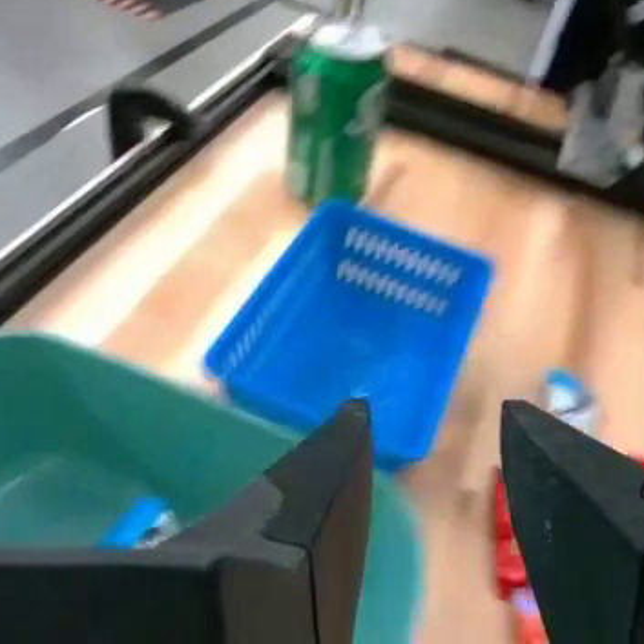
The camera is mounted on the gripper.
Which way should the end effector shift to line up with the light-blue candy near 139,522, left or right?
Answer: Left.
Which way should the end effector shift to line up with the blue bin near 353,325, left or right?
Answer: Left.
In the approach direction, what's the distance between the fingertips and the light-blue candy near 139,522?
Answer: 11.2 cm.
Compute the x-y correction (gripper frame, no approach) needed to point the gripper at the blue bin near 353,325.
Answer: Left 3.1 cm / down 7.6 cm.
